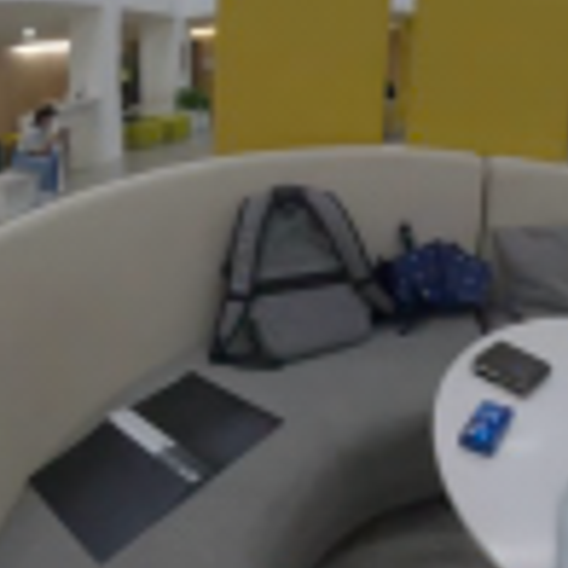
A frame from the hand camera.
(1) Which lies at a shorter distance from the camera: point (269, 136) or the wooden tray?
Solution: wooden tray not found
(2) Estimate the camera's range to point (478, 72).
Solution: 4.8 ft
